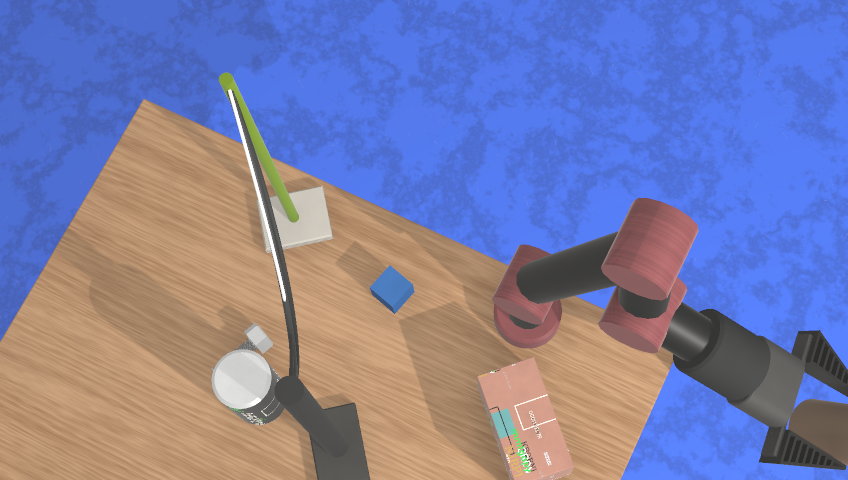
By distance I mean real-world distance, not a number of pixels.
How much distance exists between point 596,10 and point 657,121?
257mm

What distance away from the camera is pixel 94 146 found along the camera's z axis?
2.477 m

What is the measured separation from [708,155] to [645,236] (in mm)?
1391

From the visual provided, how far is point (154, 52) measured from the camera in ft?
8.294

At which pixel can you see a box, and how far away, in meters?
[524, 422], 1.417 meters

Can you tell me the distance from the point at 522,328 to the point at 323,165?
102.6 centimetres

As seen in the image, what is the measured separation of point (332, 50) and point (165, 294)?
1.050 metres

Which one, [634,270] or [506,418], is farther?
[506,418]

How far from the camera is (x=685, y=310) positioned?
119.7cm

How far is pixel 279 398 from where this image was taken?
3.741ft

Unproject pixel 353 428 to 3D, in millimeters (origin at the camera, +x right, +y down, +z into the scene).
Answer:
(-82, 218, 1488)

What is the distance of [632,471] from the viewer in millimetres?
2243

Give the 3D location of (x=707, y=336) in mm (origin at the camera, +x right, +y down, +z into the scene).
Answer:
(265, 90, 1203)

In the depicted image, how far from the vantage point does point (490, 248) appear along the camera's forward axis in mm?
2374

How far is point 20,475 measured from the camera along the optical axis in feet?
4.949

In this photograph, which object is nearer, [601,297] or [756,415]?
[756,415]

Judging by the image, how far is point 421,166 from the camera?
7.967 feet

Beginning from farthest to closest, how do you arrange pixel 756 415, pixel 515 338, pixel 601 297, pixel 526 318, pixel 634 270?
pixel 601 297
pixel 515 338
pixel 526 318
pixel 756 415
pixel 634 270
